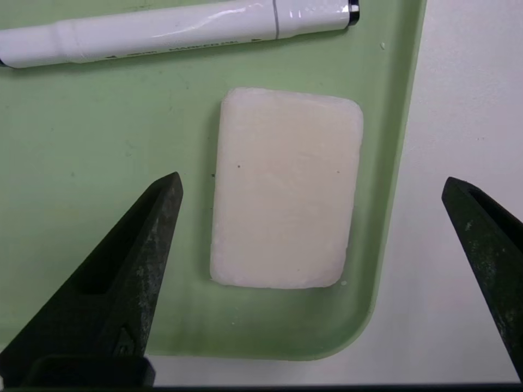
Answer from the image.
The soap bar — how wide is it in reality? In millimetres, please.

59

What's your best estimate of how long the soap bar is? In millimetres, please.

84

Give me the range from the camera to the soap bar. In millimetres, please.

147

